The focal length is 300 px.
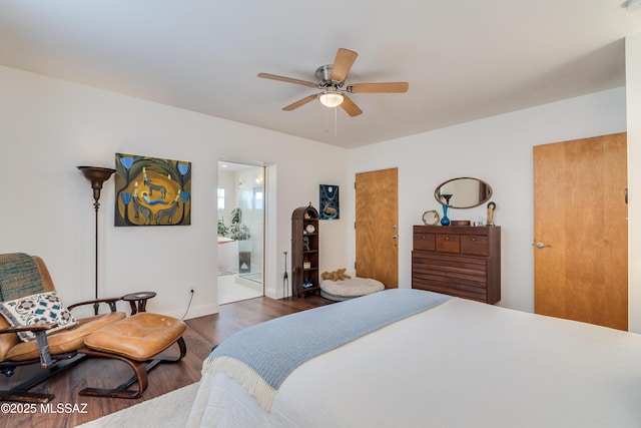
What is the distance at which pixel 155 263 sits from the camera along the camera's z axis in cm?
333

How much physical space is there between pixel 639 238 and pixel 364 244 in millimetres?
3539

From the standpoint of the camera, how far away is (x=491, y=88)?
9.65ft

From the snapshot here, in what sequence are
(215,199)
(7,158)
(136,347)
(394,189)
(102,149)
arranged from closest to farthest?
(136,347)
(7,158)
(102,149)
(215,199)
(394,189)

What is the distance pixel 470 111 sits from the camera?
11.7 ft

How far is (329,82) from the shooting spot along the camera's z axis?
2477mm

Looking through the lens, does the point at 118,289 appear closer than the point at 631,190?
No

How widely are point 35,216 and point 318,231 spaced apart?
3.41m

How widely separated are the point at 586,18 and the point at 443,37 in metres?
0.87

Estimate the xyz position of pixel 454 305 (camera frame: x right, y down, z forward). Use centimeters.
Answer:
(96, 66, 215)

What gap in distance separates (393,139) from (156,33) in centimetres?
361

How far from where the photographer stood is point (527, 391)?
106 centimetres

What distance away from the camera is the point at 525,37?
212cm

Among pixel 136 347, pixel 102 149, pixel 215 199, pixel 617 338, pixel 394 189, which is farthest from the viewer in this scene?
pixel 394 189

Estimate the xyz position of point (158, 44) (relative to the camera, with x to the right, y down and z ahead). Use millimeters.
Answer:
(-1198, -1254, 2205)

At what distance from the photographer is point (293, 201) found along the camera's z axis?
15.3 ft

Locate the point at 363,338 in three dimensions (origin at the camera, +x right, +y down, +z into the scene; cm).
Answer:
(22, 63, 151)

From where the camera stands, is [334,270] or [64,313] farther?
[334,270]

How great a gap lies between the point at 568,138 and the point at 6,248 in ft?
18.1

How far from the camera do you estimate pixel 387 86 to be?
2.27 m

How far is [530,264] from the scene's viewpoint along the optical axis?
3.45m

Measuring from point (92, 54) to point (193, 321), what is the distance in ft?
9.12

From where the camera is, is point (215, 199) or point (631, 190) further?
point (215, 199)
